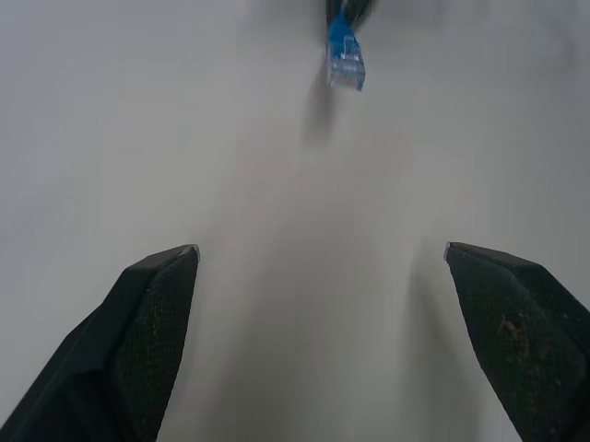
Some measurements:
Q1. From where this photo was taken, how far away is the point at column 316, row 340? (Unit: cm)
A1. 10.5 cm, roughly.

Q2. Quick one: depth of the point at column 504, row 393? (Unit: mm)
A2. The point at column 504, row 393 sits about 73 mm away.

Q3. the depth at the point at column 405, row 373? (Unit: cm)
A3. 10.2 cm.

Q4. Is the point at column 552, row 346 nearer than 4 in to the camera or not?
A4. yes

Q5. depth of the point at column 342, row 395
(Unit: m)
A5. That's 0.099 m.

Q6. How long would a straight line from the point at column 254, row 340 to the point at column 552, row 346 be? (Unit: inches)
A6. roughly 2.7 in

